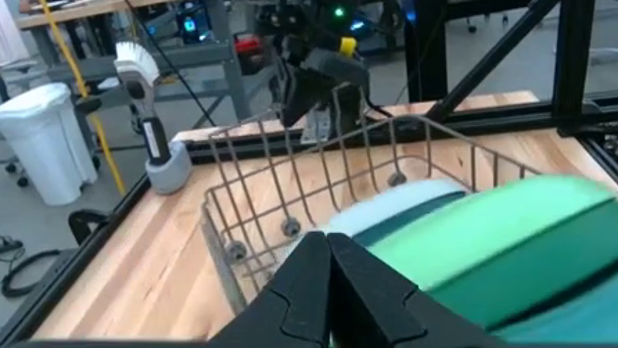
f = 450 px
**Is the surface at <76, 226> less than 100 cm from the camera?**
yes

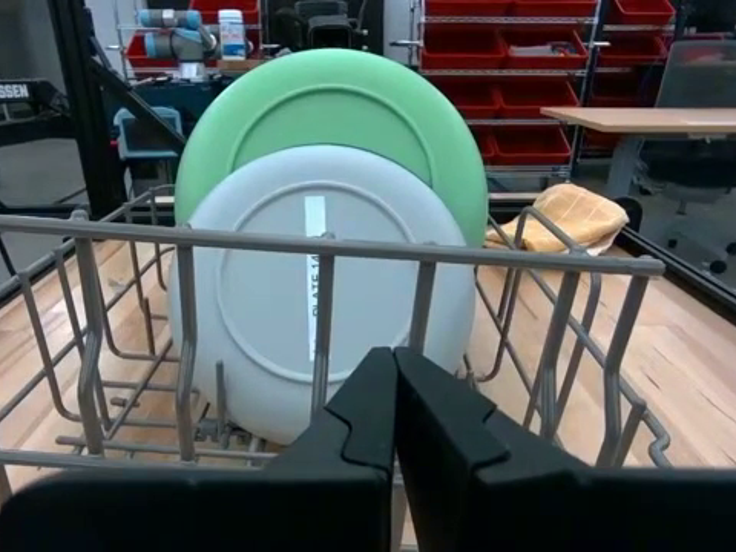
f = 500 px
**Is the surface at <379, 238> less than 10 cm from the camera?**
no

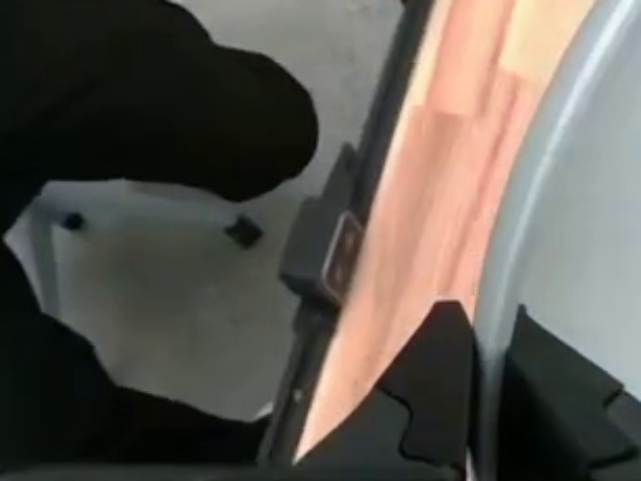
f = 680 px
**Is the surface at <610, 32> less than 4.7 cm from the camera?**
no

